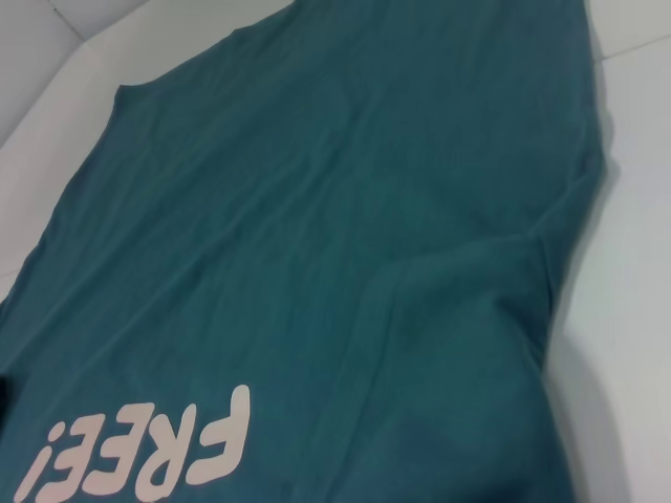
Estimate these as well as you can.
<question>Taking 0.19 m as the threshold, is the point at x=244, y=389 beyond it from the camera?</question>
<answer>Yes.</answer>
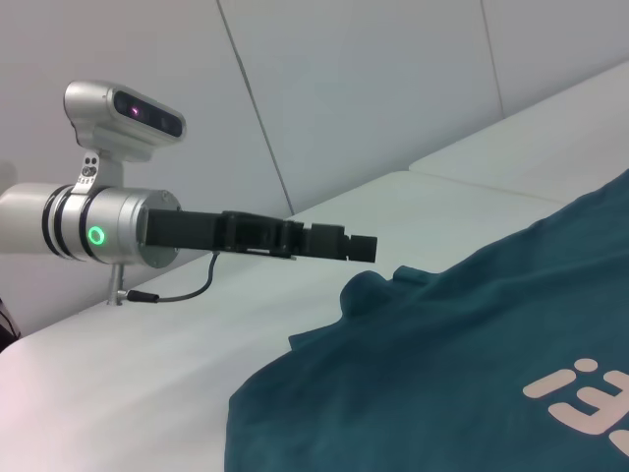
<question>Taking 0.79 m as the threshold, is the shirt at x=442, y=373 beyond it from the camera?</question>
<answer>No.</answer>
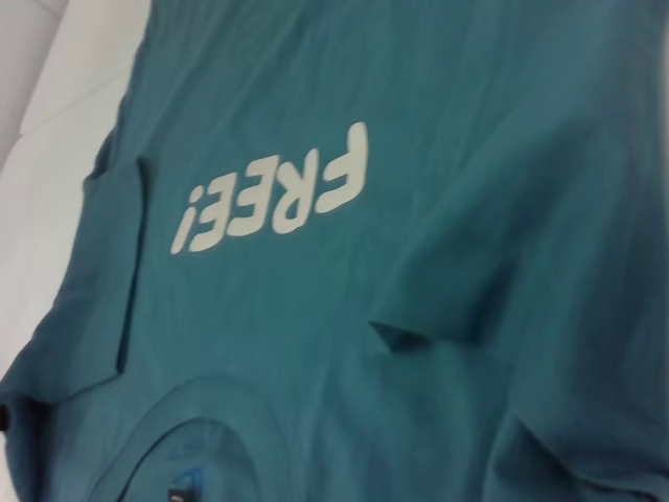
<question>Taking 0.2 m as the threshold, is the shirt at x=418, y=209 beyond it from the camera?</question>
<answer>Yes.</answer>
